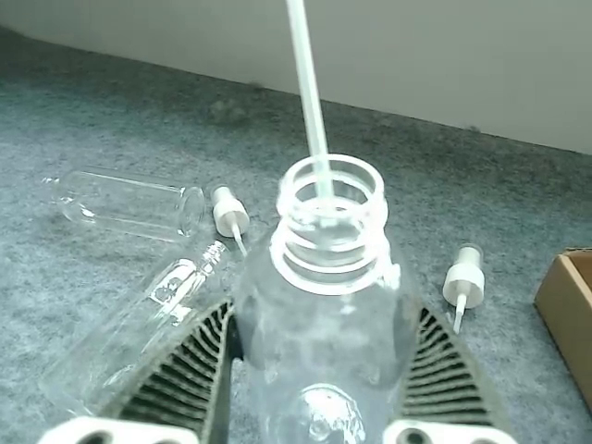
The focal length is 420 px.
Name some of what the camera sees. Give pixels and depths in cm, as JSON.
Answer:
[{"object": "bottle", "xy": [319, 296], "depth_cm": 9.7}]

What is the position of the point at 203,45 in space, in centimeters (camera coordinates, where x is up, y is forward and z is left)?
(20.8, 49.1, 12.2)

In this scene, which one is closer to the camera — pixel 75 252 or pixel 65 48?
pixel 75 252

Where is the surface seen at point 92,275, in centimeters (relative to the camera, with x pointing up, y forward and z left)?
(-3.3, 26.6, 13.6)

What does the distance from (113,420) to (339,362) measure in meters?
0.050

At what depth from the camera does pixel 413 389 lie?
0.305 feet

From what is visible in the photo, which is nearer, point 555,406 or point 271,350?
point 271,350

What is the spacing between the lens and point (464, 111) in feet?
1.390

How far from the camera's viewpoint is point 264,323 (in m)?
0.105

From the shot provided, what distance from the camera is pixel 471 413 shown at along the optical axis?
8.5cm

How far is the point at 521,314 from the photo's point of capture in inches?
10.05

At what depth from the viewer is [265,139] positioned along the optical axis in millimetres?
402

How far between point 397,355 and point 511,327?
17.9 cm

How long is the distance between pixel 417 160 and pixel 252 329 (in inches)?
12.17

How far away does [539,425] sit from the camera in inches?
8.04

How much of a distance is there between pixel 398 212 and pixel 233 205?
5.00 inches

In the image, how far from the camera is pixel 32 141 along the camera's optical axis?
386mm

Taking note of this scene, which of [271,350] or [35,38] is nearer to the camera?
[271,350]
